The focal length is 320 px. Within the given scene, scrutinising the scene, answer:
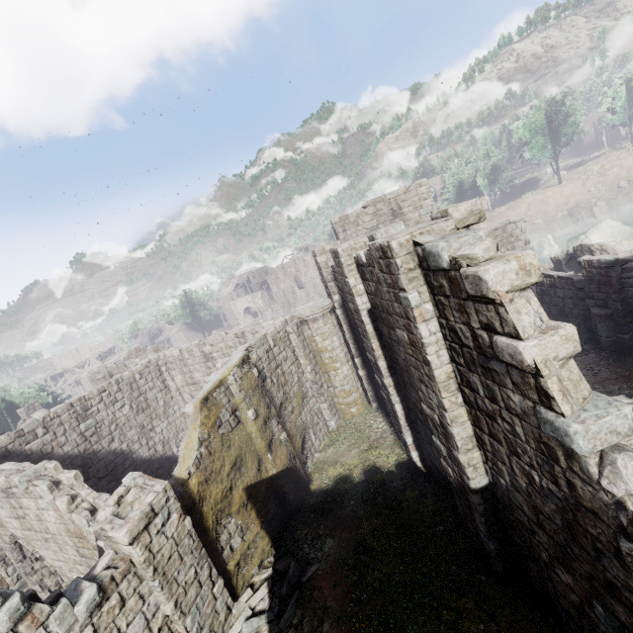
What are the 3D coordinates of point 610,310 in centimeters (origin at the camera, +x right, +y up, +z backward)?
(1135, 25, -1221)

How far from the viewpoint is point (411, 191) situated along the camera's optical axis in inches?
784

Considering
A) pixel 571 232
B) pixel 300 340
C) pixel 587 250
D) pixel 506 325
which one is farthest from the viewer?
pixel 571 232

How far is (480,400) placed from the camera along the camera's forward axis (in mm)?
5742

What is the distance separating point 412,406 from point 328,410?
6564 millimetres

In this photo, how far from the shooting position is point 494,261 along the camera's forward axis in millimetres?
4336

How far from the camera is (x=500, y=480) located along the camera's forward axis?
6.21 metres

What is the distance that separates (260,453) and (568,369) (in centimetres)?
989

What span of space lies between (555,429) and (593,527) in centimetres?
144

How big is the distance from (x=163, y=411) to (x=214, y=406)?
1124cm

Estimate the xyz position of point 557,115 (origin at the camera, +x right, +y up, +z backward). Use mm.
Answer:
(33315, 27842, -43781)

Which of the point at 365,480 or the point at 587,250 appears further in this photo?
the point at 587,250

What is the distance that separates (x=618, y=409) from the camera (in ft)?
12.4

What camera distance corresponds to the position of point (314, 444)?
48.5 ft

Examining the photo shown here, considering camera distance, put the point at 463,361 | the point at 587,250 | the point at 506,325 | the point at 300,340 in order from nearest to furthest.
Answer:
the point at 506,325 < the point at 463,361 < the point at 300,340 < the point at 587,250

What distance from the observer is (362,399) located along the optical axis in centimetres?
1675

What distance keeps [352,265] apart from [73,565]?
1272 centimetres

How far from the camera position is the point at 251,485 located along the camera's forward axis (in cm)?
1063

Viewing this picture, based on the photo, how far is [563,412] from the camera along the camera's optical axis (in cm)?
387

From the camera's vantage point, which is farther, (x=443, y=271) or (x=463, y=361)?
(x=463, y=361)

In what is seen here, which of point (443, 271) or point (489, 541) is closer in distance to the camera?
point (443, 271)

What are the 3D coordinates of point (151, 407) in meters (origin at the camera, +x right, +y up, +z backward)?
(-9.62, -5.34, -18.48)

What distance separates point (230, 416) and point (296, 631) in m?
5.87
